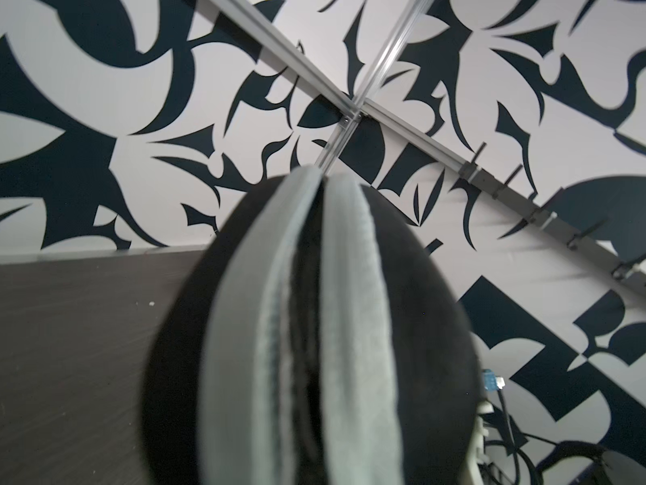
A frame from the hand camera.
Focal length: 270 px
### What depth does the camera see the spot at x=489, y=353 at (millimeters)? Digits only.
601

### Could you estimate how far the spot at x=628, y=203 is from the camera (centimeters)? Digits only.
49

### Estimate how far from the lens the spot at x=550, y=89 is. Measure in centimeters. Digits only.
54

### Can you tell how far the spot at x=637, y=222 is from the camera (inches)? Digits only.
19

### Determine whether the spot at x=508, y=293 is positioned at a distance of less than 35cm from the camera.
no

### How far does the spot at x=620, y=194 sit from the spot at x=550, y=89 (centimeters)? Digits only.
22

